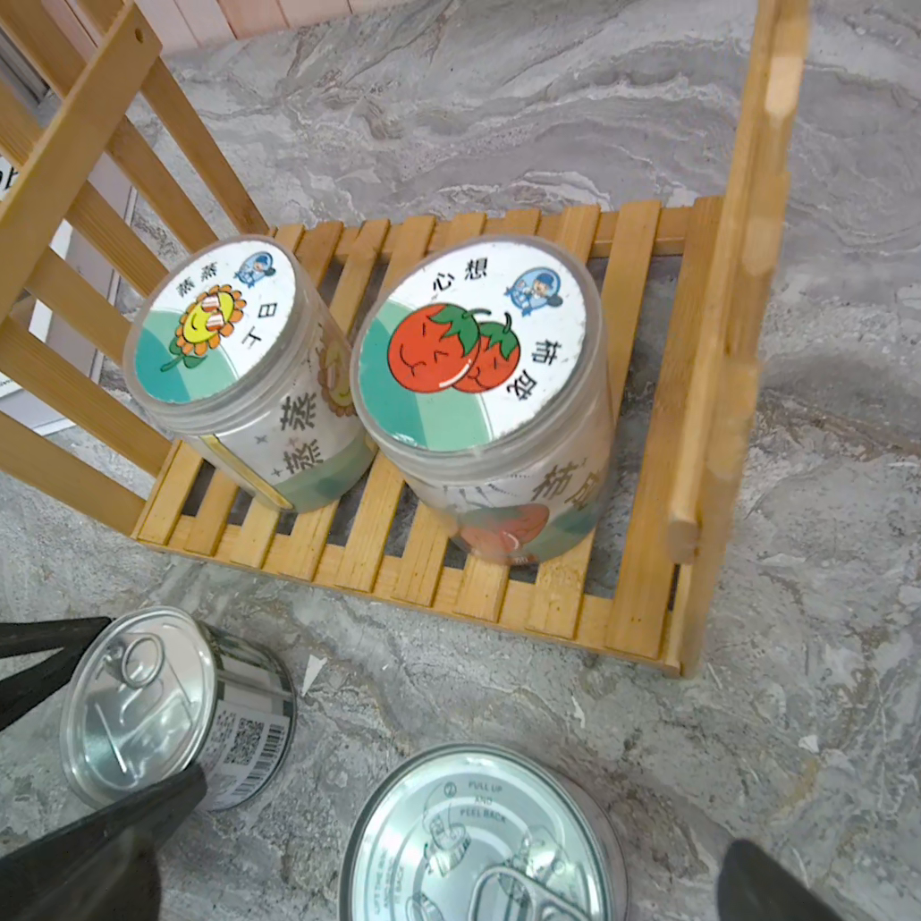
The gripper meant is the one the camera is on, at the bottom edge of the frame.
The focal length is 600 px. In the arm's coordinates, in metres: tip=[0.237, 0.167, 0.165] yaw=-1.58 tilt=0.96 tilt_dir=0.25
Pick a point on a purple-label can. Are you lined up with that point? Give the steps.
Purple-label can: pixel (482, 910)
Where the gripper would land if lowered straight down: (535, 860)
Error right in the picture ≈ -0.015 m
Error up in the picture ≈ -0.012 m
Picture right, in the arm's axes = (cos(yaw), sin(yaw)) = (cos(-1.58), sin(-1.58)) = (-0.009, -1.000)
Picture up, in the arm's axes = (-sin(yaw), cos(yaw)) = (1.000, -0.009)
Move = error right × picture right + error up × picture up = -0.015 × (-0.009, -1.000) + (-0.012) × (1.000, -0.009) = (-0.012, 0.015) m
Target = tip + move = (0.237, 0.167) + (-0.012, 0.015) = (0.225, 0.182) m
Distance to move = √((-0.012)² + 0.015²) = 0.019 m
Lined up (within 0.02 m)? 0.019 < 0.02, so yes
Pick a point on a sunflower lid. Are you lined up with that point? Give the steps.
Sunflower lid: pixel (213, 325)
Where the gripper would land if lowered straight down: (535, 860)
Error right in the picture ≈ -0.110 m
Error up in the picture ≈ 0.174 m
Picture right, in the arm's axes = (cos(yaw), sin(yaw)) = (cos(-1.58), sin(-1.58)) = (-0.009, -1.000)
Picture up, in the arm's axes = (-sin(yaw), cos(yaw)) = (1.000, -0.009)
Move = error right × picture right + error up × picture up = -0.110 × (-0.009, -1.000) + 0.174 × (1.000, -0.009) = (0.175, 0.108) m
Target = tip + move = (0.237, 0.167) + (0.175, 0.108) = (0.412, 0.275) m
Distance to move = √(0.175² + 0.108²) = 0.206 m
Lined up (within 0.02 m)? 0.206 ≥ 0.02, so no
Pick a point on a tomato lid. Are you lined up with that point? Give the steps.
Tomato lid: pixel (482, 352)
Where the gripper would land if lowered straight down: (535, 860)
Error right in the picture ≈ -0.001 m
Error up in the picture ≈ 0.133 m
Picture right, in the arm's axes = (cos(yaw), sin(yaw)) = (cos(-1.58), sin(-1.58)) = (-0.009, -1.000)
Picture up, in the arm's axes = (-sin(yaw), cos(yaw)) = (1.000, -0.009)
Move = error right × picture right + error up × picture up = -0.001 × (-0.009, -1.000) + 0.133 × (1.000, -0.009) = (0.133, 0.000) m
Target = tip + move = (0.237, 0.167) + (0.133, 0.000) = (0.370, 0.167) m
Distance to move = √(0.133² + 0.000²) = 0.133 m
Lined up (within 0.02 m)? 0.133 ≥ 0.02, so no
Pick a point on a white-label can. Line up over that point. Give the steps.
White-label can: pixel (133, 705)
Where the gripper would land if lowered straight down: (535, 860)
Error right in the picture ≈ -0.166 m
Error up in the picture ≈ 0.049 m
Picture right, in the arm's axes = (cos(yaw), sin(yaw)) = (cos(-1.58), sin(-1.58)) = (-0.009, -1.000)
Picture up, in the arm's axes = (-sin(yaw), cos(yaw)) = (1.000, -0.009)
Move = error right × picture right + error up × picture up = -0.166 × (-0.009, -1.000) + 0.049 × (1.000, -0.009) = (0.050, 0.166) m
Target = tip + move = (0.237, 0.167) + (0.050, 0.166) = (0.287, 0.333) m
Distance to move = √(0.050² + 0.166²) = 0.173 m
Lined up to begin with (within 0.02 m)? 0.173 ≥ 0.02, so no
